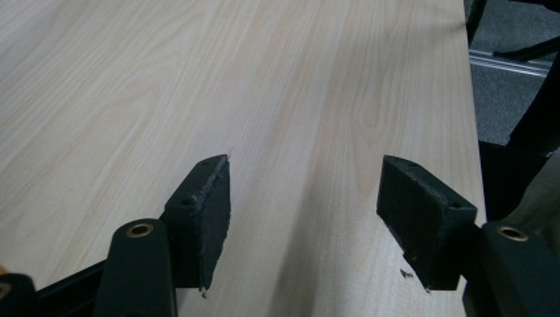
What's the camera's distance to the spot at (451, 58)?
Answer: The camera is 232 mm from the spot at (451, 58).
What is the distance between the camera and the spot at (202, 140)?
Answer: Around 191 mm.
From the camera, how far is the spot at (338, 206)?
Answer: 167 mm from the camera.
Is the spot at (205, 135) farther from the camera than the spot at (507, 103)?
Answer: No.
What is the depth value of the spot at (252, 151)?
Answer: It's roughly 186 mm from the lens.
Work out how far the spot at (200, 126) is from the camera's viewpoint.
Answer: Estimated at 197 mm.
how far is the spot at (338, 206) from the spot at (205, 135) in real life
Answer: I get 98 mm.
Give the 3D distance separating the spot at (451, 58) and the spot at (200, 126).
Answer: Approximately 206 mm.
